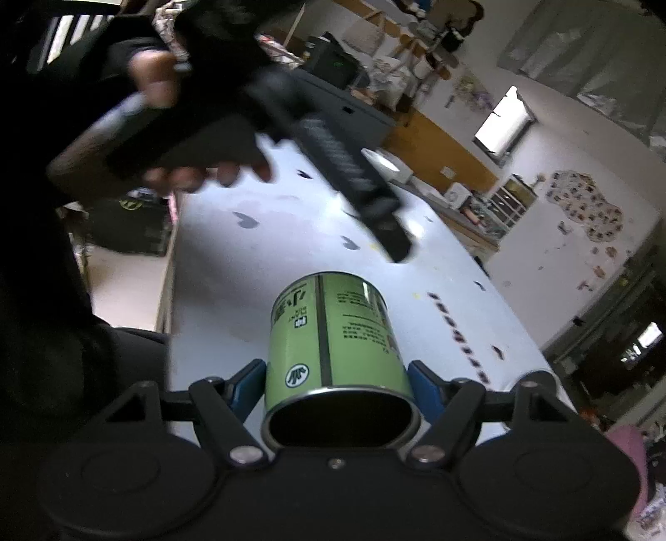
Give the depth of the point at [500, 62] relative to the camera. 182.5 cm from the camera.
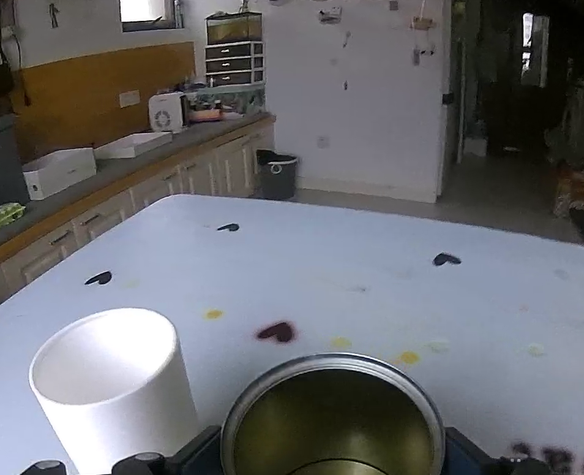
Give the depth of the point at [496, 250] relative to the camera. 43.5 cm from the camera.
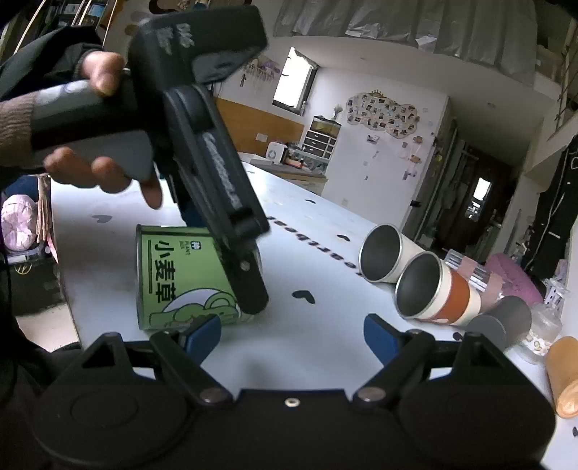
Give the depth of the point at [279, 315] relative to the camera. 22.6 cm from the camera.
